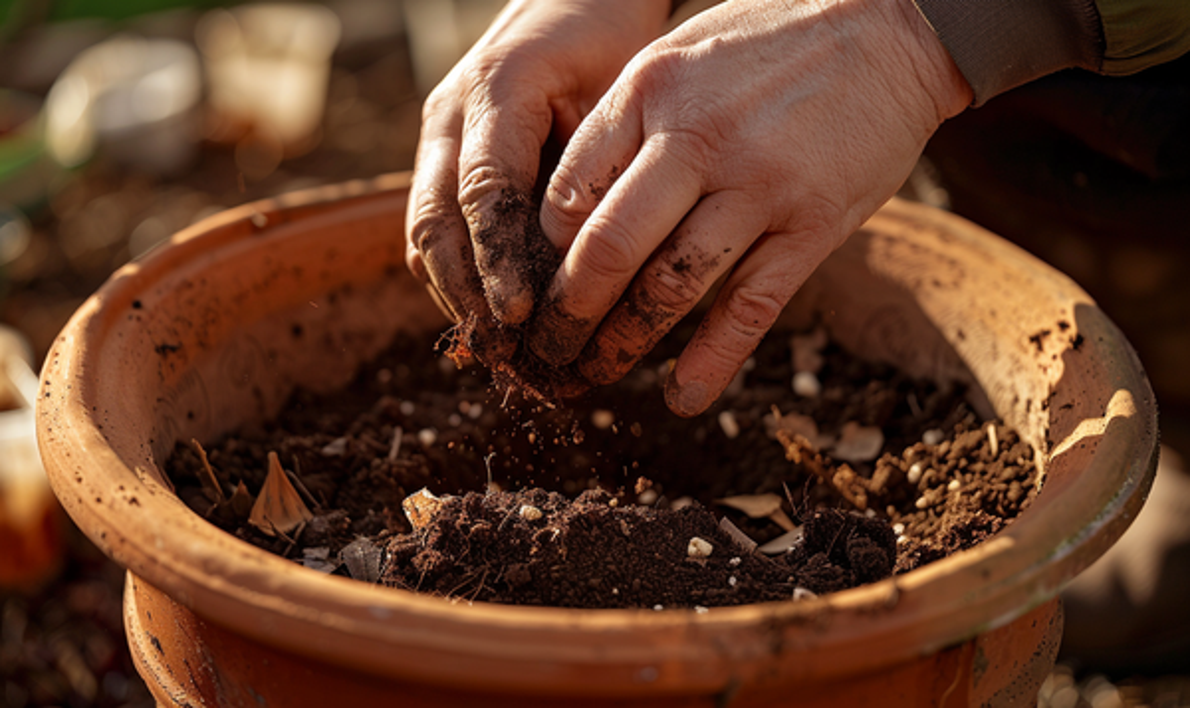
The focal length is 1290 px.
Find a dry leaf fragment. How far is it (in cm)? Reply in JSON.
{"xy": [278, 502], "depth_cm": 51.0}
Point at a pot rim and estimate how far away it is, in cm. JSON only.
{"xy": [562, 633], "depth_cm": 36.0}
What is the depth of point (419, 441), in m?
0.579
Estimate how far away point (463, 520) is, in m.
0.451
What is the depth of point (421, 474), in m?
0.557
